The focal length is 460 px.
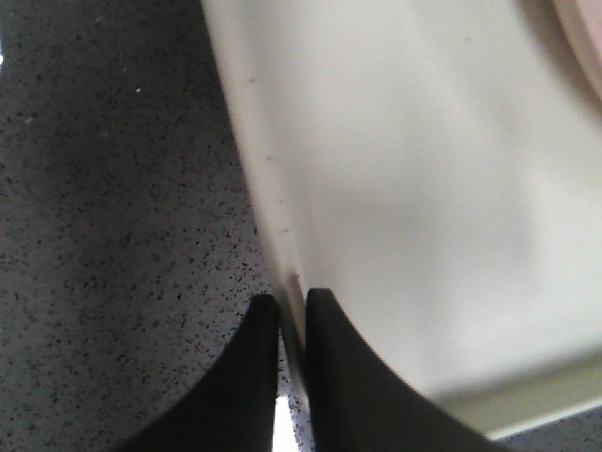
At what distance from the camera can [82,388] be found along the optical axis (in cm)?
21.5

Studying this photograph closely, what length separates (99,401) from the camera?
216 mm

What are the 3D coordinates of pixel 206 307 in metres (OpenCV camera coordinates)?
(-0.039, 0.049, 0.223)

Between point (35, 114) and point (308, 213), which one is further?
point (35, 114)

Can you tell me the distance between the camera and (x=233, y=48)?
5.41 inches

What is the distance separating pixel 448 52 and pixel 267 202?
0.238 feet

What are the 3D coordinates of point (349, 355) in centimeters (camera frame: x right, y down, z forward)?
(1.1, 2.7, 8.5)

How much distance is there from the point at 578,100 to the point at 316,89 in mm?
90

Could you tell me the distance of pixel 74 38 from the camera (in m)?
0.219

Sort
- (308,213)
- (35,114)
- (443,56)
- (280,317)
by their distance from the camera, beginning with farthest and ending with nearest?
(35,114)
(308,213)
(443,56)
(280,317)

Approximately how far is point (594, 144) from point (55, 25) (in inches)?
9.02

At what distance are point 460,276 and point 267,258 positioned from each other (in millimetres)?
70

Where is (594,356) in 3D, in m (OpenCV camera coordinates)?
(0.101, 0.050, 0.154)

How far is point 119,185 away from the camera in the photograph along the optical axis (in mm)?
219

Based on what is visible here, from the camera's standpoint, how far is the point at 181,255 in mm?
222

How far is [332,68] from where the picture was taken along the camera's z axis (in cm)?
13.1

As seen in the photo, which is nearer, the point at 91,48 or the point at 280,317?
the point at 280,317

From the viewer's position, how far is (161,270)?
0.726 ft

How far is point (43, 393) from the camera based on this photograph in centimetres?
21.3

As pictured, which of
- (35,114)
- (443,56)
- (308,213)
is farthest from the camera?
(35,114)

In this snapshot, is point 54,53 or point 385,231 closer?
point 385,231

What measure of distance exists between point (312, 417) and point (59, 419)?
16.6cm

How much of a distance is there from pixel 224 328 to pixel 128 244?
0.198ft
